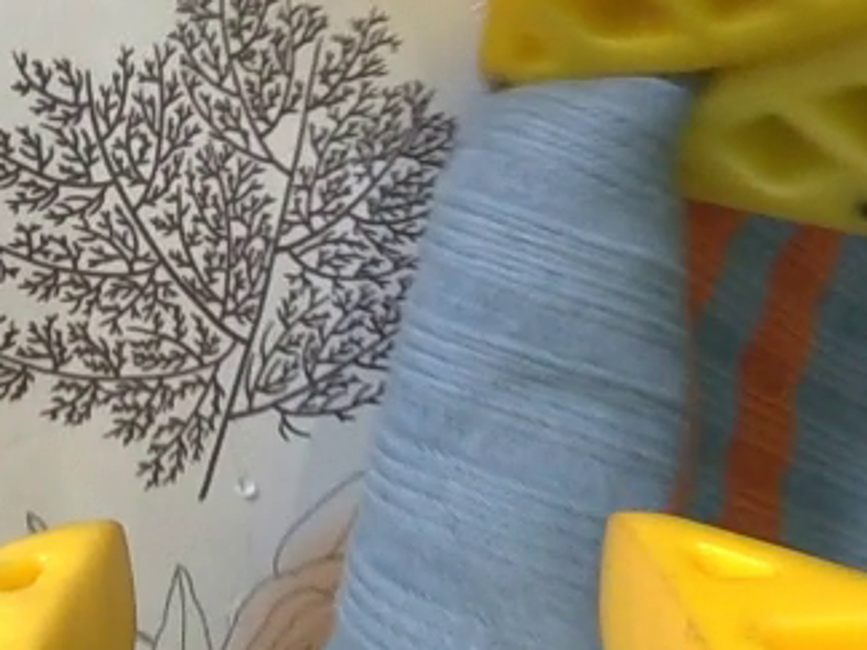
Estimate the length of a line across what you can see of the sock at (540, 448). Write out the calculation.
Physical size ≈ 3.0 cm
Opposite edges: (382, 412), (671, 479)
Apparent size = √((671 - 382)² + (479 - 412)²) = 297 px
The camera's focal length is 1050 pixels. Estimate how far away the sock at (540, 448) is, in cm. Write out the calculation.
Distance from the camera = focal length · physical size / apparent size = 1050 · 3.0 / 297 = 10.6 cm
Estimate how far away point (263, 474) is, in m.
0.12
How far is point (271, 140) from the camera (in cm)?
12.1
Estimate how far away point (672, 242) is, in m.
0.11
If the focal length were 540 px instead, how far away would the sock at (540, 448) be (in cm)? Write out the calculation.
Distance from the camera = focal length · physical size / apparent size = 540 · 3.0 / 297 = 5.5 cm
